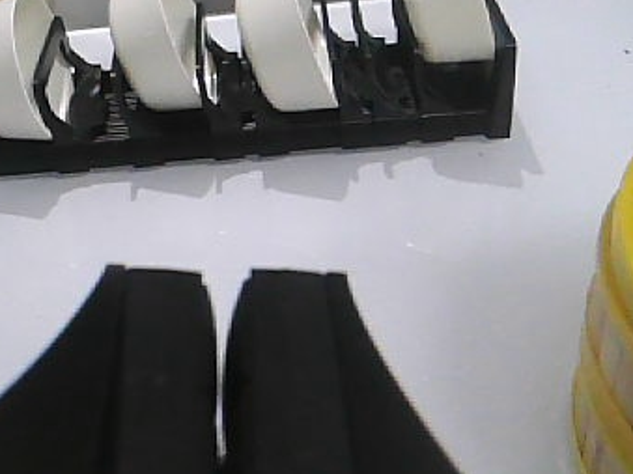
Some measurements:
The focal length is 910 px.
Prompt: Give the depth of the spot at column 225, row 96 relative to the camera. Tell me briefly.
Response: I'd say 67.8 centimetres.

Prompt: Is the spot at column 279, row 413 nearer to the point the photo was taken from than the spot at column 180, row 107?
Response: yes

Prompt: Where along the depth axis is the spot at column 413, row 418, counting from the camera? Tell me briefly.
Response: That's 9.2 centimetres.

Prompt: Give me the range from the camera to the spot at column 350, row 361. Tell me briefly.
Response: Looks like 9.9 centimetres.

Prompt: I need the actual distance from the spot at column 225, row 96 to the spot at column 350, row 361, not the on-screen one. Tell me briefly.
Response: Somewhere around 59.5 centimetres.

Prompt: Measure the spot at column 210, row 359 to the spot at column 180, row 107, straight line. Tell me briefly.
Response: Around 57.4 centimetres.

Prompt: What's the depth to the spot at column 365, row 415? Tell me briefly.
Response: Approximately 9.1 centimetres.

